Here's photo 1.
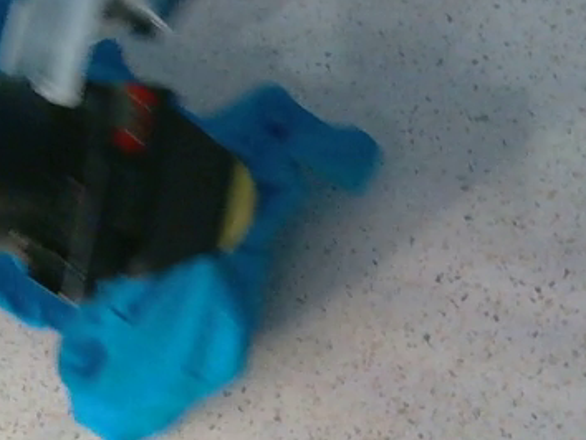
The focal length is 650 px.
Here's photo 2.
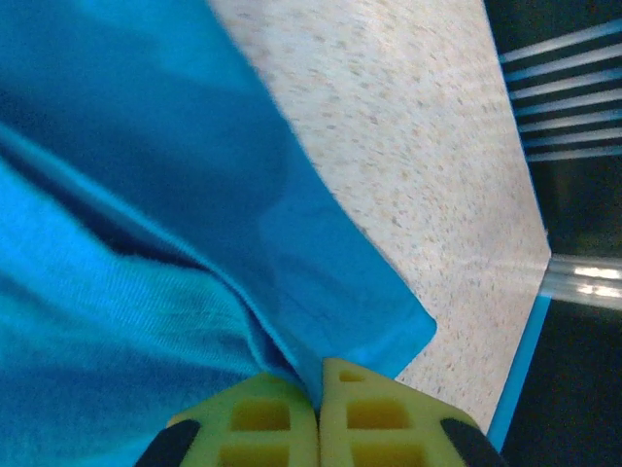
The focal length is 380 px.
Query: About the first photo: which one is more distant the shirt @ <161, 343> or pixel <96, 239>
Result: The shirt @ <161, 343>.
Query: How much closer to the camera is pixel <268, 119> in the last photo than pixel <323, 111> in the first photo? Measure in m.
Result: 0.252 m.
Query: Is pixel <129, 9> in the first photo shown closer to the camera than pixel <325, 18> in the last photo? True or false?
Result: False.
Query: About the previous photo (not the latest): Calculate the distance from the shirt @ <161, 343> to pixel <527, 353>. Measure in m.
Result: About 0.173 m.
